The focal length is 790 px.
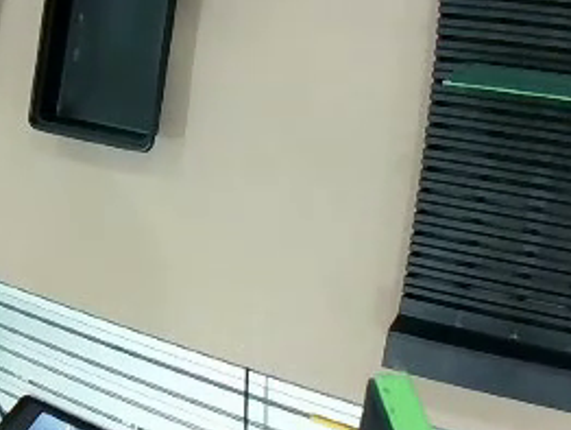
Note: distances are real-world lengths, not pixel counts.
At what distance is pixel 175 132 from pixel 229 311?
0.532ft

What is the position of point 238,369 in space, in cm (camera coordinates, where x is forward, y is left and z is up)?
(82.4, 4.7, -16.5)

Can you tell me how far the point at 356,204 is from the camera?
0.615 m

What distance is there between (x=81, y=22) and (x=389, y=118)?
0.307m

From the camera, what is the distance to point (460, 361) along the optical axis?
0.549 metres

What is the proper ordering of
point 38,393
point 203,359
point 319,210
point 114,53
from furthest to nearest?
point 38,393
point 203,359
point 114,53
point 319,210

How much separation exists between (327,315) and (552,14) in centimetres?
29.2

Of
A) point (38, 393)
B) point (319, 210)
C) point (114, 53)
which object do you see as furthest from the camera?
point (38, 393)

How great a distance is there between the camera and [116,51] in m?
0.687

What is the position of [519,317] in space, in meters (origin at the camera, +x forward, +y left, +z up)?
(0.554, -0.173, -0.075)

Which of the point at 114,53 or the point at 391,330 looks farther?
the point at 114,53

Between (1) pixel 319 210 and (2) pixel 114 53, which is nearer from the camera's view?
(1) pixel 319 210

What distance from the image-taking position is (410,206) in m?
0.598

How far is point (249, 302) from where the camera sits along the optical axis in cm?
66.0

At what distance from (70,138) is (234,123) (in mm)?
154

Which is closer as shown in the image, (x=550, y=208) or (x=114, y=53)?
(x=550, y=208)

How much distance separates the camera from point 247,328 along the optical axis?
2.173ft

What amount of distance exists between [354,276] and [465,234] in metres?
0.103

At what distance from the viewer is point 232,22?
641 mm

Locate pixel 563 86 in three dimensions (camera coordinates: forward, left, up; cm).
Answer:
(52.0, -19.7, 8.6)

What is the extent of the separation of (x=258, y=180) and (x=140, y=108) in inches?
5.15

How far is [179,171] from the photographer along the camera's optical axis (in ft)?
2.212

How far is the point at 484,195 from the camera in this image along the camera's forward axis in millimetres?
555
